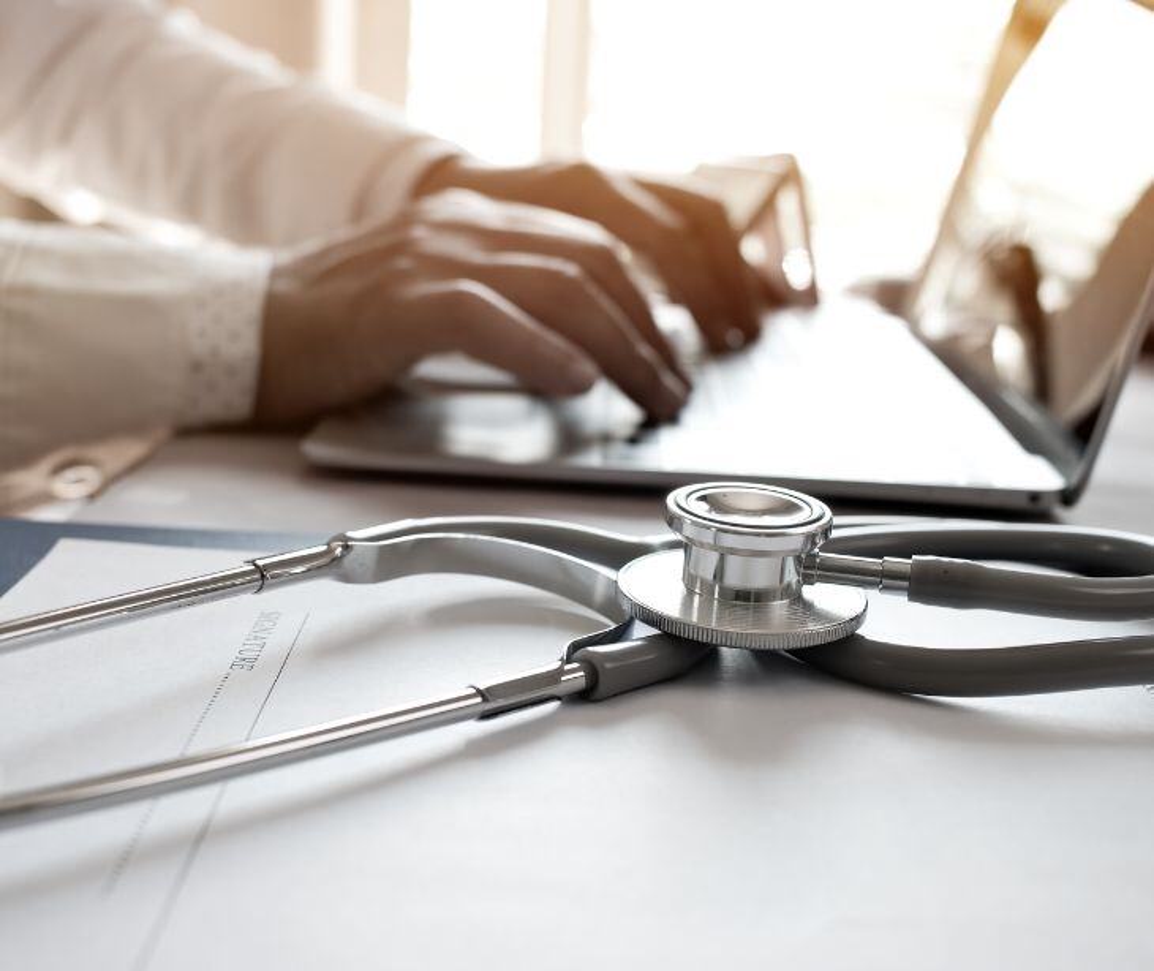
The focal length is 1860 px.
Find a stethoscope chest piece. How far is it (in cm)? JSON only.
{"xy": [740, 571], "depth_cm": 34.9}
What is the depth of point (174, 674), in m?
0.342
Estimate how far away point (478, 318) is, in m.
0.468
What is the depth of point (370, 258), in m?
0.503
